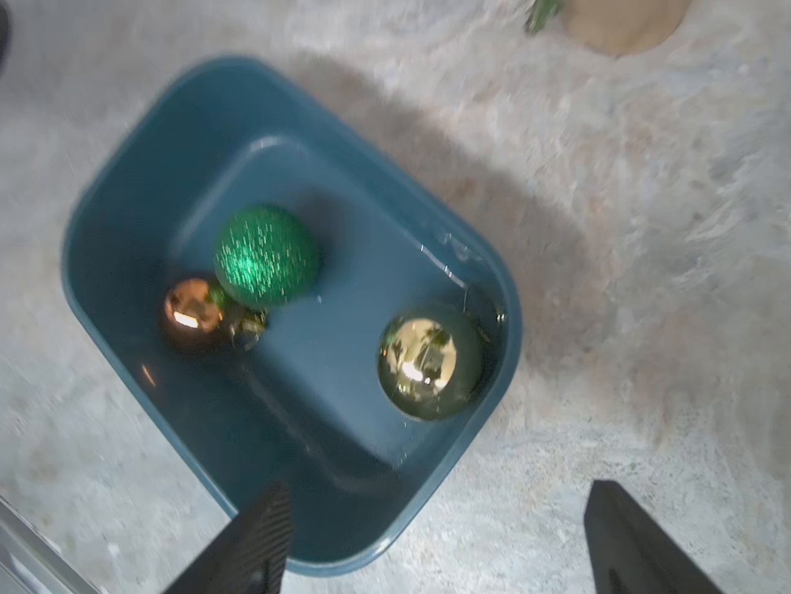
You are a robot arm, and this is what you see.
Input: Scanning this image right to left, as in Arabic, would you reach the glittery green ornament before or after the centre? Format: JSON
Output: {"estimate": "after"}
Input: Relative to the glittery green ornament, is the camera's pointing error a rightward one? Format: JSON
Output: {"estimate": "yes"}
